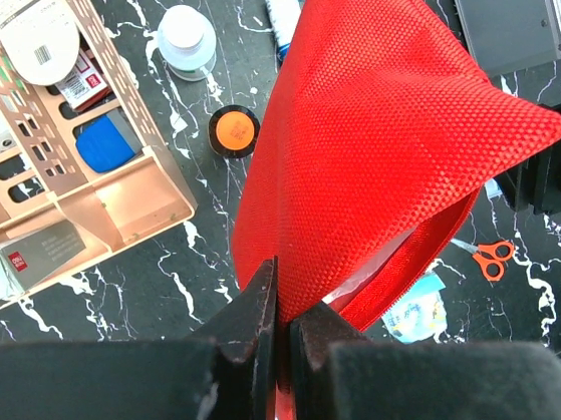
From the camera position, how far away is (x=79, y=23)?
27.8 cm

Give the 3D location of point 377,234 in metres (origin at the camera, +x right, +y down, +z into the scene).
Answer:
(0.020, 0.005, 0.081)

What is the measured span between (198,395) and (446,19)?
459mm

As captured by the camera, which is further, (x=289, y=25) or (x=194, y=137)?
(x=194, y=137)

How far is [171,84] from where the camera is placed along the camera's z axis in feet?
1.243

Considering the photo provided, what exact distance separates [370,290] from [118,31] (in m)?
0.343

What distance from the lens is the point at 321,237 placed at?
9.0 centimetres

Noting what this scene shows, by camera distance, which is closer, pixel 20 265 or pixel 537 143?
pixel 537 143

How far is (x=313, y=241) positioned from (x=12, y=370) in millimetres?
67

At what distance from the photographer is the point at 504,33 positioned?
13.65 inches

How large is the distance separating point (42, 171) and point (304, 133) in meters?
0.270

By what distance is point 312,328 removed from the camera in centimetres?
8.1

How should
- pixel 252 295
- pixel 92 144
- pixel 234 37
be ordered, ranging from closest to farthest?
pixel 252 295 < pixel 92 144 < pixel 234 37

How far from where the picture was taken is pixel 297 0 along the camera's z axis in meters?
0.362

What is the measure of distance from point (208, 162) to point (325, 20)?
0.290 m

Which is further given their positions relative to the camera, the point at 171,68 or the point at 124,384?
the point at 171,68

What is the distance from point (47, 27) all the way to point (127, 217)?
174 millimetres

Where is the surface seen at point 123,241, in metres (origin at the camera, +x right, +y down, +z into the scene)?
(-0.155, 0.031, 0.392)

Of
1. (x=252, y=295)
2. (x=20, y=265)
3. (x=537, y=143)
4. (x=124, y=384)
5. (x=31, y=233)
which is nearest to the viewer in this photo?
(x=124, y=384)

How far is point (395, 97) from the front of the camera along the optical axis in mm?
90

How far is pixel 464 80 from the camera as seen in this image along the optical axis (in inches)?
3.54

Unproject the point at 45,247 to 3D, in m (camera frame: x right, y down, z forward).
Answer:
(-0.181, 0.029, 0.304)

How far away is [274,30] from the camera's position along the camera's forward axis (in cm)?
36.8
